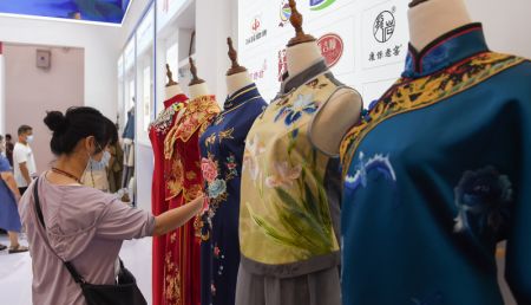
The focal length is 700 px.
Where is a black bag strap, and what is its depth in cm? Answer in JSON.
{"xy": [46, 241], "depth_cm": 313.1}
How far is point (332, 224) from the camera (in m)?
2.59
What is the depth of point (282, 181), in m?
2.56
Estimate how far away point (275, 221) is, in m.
2.56
